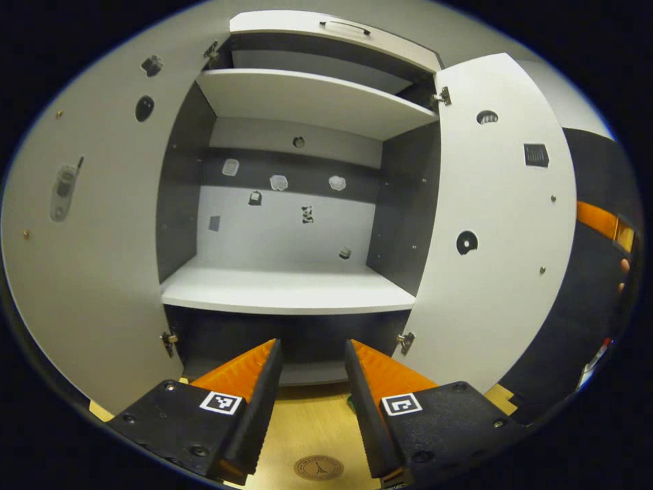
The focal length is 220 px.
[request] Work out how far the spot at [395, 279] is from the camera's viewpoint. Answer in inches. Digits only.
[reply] 18.8
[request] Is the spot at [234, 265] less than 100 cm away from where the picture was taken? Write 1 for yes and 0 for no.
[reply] 1
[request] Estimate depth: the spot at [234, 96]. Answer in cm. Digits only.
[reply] 33.0
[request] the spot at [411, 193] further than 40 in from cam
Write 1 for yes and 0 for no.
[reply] 0
